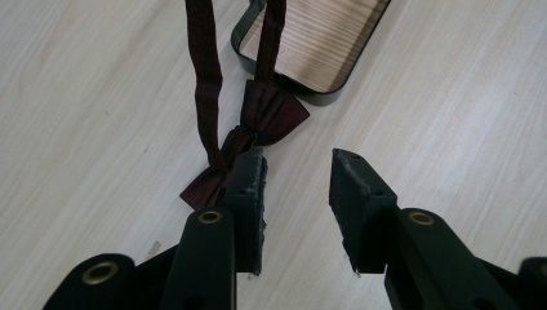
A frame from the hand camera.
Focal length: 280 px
Work out which of pixel 116,297 and pixel 127,128 is closer to the camera.
a) pixel 116,297 b) pixel 127,128
a
Checking: how far is pixel 494,172 from my camera right now?
a) 0.456 m b) 0.218 m
b
In this image, is pixel 432,123 over 0.5 m away from the camera?
a) No b) Yes
a
What's the z-distance of pixel 141,215 from the camera?
a) 0.234 m b) 0.120 m
a
Along the viewing direction, how far away is pixel 318,194?
a) 0.225 m b) 0.120 m
a
Tell me the distance from the viewpoint to pixel 439,190.
a) 0.219 m b) 0.377 m
a
Tell me how far it is between pixel 318,194 and pixel 141,215.
a) 0.148 m b) 0.314 m c) 0.033 m d) 0.070 m
a
